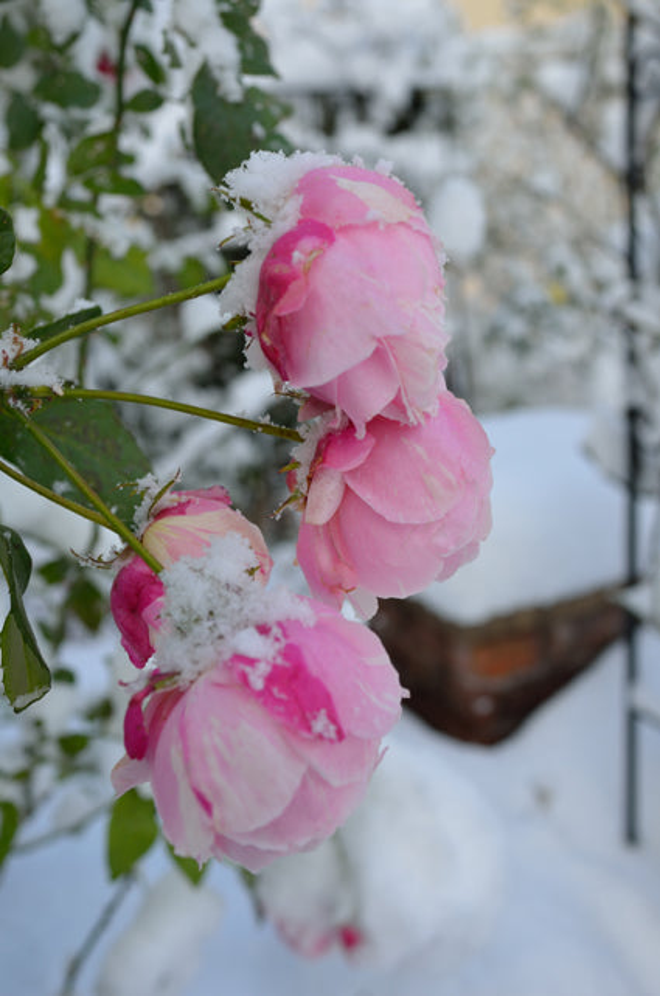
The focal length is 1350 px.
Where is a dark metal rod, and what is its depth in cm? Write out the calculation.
Pixel: (631, 459)
Endpoints: (631, 13), (631, 838)
Apparent size = 838 - 13 = 825 px
Actual size ~ 69.7 cm
Depth = focal length * actual size / apparent size = 1350 * 69.7 / 825 = 114.1 cm
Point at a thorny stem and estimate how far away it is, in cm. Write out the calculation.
Pixel: (173, 408)
Endpoints: (27, 390), (300, 436)
Apparent size = sqrt((300 - 27)**2 + (436 - 390)**2) = 277 px
Actual size ~ 8.6 cm
Depth = focal length * actual size / apparent size = 1350 * 8.6 / 277 = 41.9 cm
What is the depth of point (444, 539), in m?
0.42
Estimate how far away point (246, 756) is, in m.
0.39
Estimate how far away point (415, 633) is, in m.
1.40
